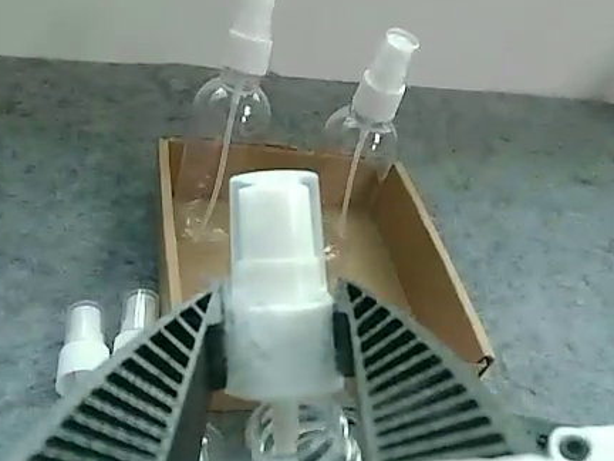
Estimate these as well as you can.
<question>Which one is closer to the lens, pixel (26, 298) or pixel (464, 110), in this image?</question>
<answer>Pixel (26, 298)</answer>
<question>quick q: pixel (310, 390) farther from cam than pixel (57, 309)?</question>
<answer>No</answer>
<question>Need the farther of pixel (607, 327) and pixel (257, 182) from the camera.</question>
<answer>Pixel (607, 327)</answer>
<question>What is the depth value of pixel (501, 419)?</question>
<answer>92mm</answer>
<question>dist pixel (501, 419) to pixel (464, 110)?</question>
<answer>576mm</answer>
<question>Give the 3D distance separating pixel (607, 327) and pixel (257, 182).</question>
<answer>416mm</answer>
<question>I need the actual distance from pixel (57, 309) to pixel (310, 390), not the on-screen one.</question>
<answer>268mm</answer>
